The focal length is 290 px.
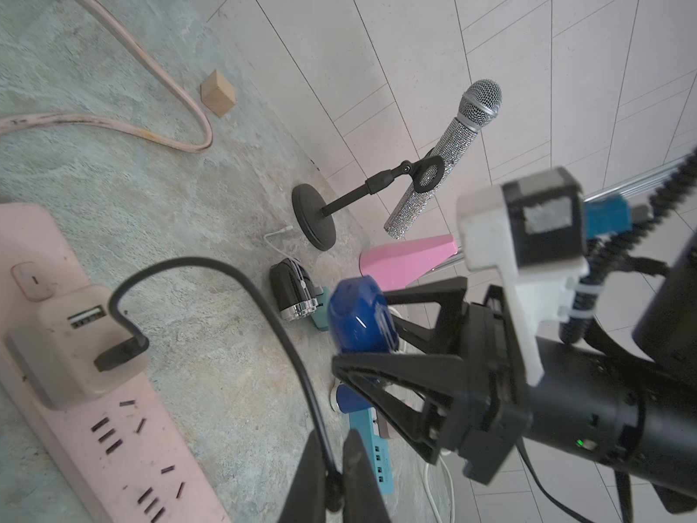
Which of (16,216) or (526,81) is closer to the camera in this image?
(16,216)

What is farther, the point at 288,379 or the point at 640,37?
the point at 640,37

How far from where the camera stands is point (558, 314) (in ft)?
0.464

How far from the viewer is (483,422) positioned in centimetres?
14.6

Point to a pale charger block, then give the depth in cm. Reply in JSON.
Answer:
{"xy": [75, 344], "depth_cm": 13.0}

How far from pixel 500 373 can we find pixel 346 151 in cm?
57.9

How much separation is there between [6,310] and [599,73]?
2.810 feet

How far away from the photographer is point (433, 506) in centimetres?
55.3

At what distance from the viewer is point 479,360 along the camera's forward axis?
0.154 metres

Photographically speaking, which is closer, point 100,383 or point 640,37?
point 100,383

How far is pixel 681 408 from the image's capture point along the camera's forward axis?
150 millimetres

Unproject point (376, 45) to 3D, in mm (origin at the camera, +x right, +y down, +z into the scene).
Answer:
(45, -339, 509)

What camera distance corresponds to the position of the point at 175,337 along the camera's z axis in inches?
8.59

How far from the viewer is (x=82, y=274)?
16.6 centimetres

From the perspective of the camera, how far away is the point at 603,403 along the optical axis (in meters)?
0.154

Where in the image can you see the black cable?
(214,262)

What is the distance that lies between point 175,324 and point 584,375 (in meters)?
0.270

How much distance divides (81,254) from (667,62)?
92.1 cm

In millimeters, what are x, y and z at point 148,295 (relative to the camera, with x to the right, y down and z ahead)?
(-149, 24, 212)
